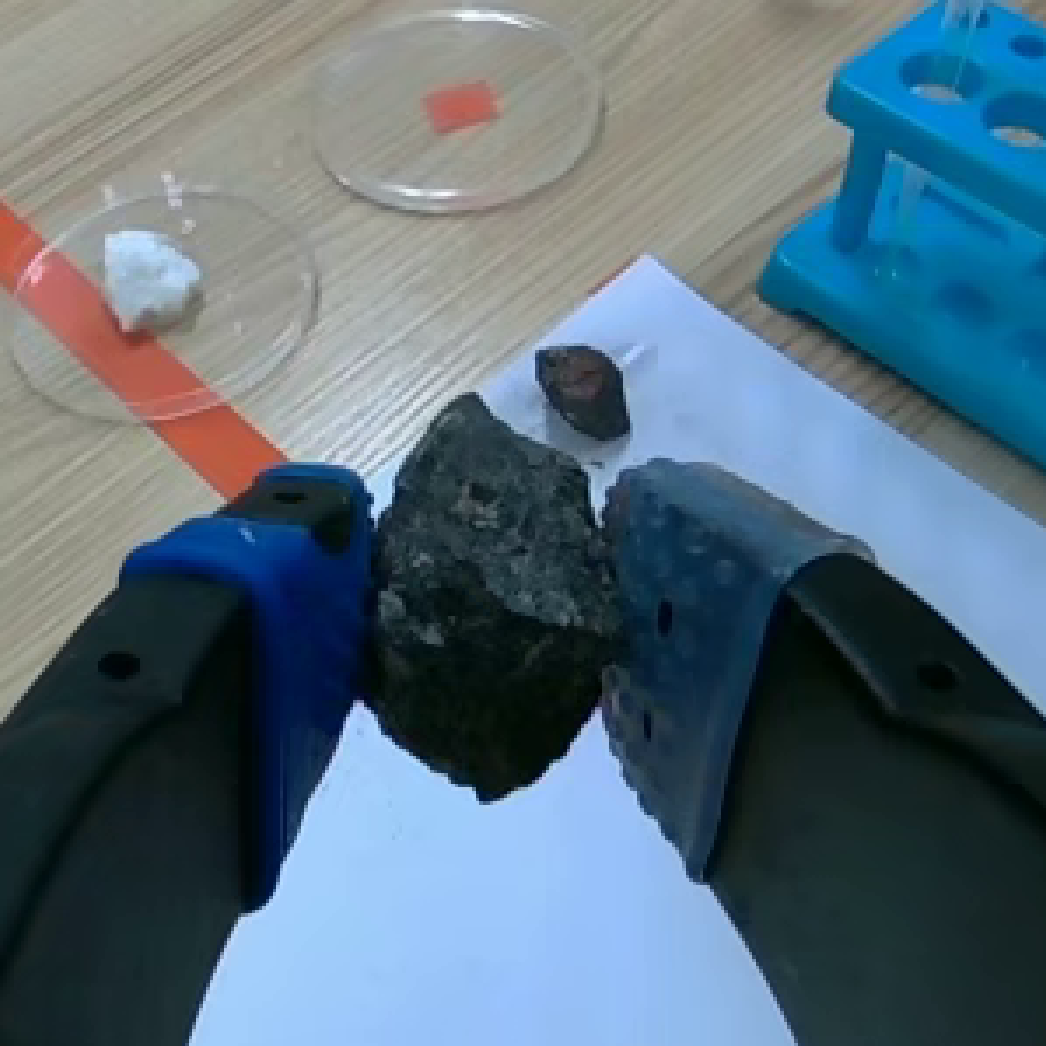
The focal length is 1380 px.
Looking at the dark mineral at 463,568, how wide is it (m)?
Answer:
0.023m
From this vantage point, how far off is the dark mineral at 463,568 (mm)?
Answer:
115mm
